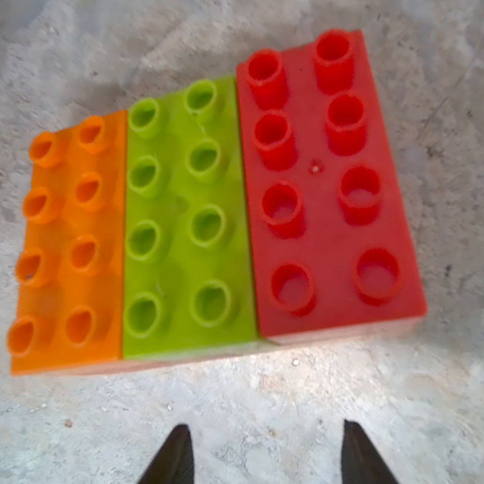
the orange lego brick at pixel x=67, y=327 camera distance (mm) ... 88
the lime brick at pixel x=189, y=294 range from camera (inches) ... 3
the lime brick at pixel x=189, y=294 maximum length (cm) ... 6
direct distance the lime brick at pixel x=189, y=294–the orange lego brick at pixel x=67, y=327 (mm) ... 31
